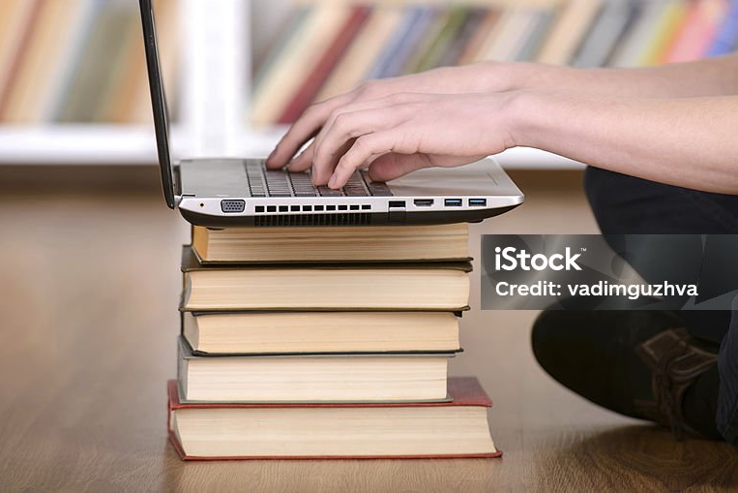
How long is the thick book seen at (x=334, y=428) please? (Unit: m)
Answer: 0.235m
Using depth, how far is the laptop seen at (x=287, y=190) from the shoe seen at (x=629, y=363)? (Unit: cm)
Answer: 33.7cm
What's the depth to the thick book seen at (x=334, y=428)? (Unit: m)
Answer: 1.392m
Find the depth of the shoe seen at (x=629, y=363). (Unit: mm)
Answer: 1491mm
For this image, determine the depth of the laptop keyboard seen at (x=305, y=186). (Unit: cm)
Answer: 135.4cm
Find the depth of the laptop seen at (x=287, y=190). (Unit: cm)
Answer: 133.3cm
